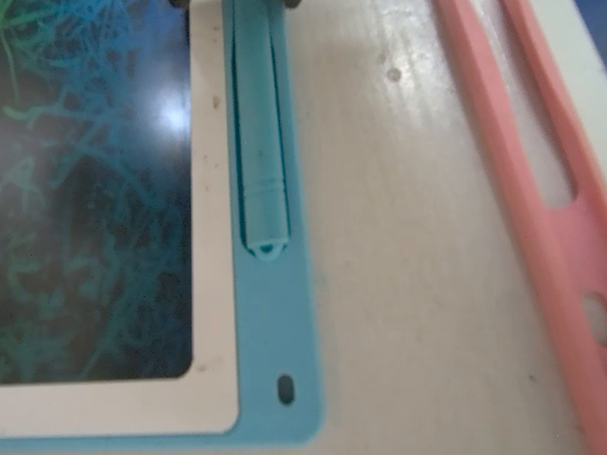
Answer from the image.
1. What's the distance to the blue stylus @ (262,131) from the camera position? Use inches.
3.1
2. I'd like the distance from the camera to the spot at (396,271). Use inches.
3.1
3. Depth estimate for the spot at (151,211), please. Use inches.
3.0
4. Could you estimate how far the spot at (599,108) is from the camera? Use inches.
3.3
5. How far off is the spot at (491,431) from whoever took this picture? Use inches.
2.8
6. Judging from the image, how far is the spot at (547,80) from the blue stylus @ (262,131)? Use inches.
2.3
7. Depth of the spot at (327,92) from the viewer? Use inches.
3.4
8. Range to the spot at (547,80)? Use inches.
3.4
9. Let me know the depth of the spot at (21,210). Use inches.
2.9
